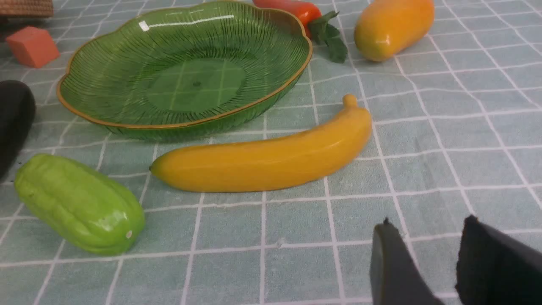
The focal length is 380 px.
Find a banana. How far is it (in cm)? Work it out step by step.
Position in the image: (262, 163)
Opposite edges: (174, 187), (371, 124)
Size in pixels = √((371 - 174)² + (187 - 124)²) = 207 px
Physical size ≈ 16.0 cm
Distance = focal length · physical size / size in pixels = 380 · 16.0 / 207 = 29.4 cm
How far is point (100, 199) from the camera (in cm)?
24.7
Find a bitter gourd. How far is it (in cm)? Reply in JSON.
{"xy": [80, 203], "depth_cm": 24.5}
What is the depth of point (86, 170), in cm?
27.0
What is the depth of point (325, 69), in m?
0.42
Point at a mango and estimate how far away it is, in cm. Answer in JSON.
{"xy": [391, 25], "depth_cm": 38.7}
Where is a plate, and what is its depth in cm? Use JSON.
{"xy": [182, 80], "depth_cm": 42.6}
